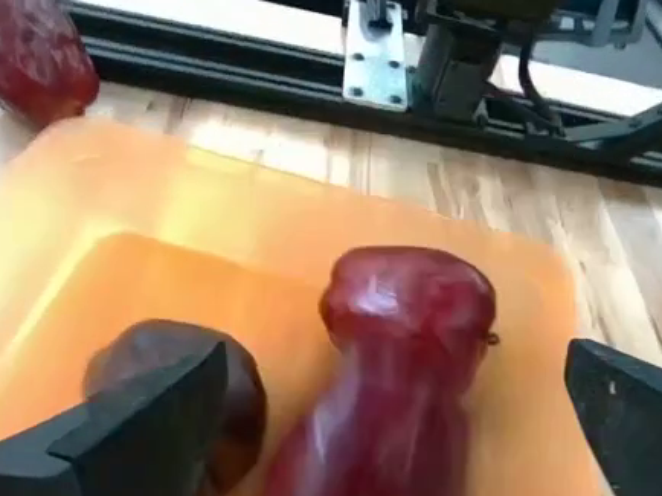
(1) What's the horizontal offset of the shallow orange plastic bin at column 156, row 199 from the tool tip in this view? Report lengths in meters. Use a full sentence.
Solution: The arm's lateral step to align the jaws with the shallow orange plastic bin at column 156, row 199 is 0.13 m left.
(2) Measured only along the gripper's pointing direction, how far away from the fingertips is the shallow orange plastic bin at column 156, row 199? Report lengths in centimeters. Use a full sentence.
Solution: The remaining forward travel before the fingers are even with the shallow orange plastic bin at column 156, row 199 is 20 cm.
